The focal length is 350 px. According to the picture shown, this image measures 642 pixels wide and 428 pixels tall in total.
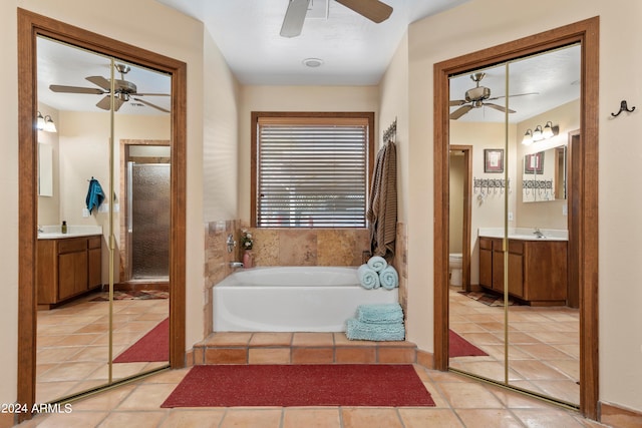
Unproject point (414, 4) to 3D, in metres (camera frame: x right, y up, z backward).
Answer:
(0.63, 1.41, -2.32)

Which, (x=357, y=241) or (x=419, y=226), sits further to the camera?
(x=357, y=241)

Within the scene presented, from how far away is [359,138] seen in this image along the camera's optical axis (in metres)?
3.89

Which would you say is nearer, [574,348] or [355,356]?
[574,348]

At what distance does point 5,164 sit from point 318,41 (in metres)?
2.22

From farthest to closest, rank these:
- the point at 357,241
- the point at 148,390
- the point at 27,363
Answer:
the point at 357,241, the point at 148,390, the point at 27,363

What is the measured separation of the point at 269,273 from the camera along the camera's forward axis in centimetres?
349

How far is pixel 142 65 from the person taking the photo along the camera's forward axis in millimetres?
2316

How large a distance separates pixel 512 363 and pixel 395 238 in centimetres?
119

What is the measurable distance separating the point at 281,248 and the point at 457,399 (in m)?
2.23

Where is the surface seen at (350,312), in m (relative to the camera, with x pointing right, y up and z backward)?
(0.24, -0.78, -2.76)

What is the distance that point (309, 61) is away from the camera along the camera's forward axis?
3.17 m

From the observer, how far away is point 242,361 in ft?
8.20

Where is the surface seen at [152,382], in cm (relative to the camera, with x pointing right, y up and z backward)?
(-109, -110, -225)

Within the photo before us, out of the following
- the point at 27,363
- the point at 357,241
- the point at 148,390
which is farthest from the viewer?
the point at 357,241

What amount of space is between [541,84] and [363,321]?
77.1 inches

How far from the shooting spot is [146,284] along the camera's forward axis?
2.36 metres

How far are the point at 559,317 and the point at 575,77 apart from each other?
1390mm

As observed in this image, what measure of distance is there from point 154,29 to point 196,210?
1.24 meters

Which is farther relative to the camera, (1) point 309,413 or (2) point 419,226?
(2) point 419,226

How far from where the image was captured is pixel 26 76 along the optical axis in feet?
5.92

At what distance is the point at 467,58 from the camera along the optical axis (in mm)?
2303

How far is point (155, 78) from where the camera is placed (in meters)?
2.39
